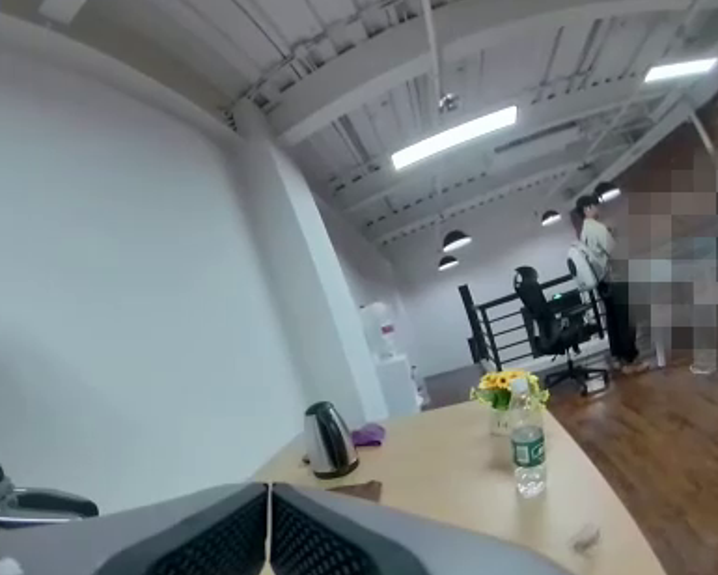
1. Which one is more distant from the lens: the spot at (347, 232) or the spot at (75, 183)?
the spot at (347, 232)
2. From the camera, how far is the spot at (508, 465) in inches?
22.5 in
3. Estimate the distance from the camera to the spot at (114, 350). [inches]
22.5 in
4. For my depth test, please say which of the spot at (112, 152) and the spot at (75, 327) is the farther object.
the spot at (112, 152)
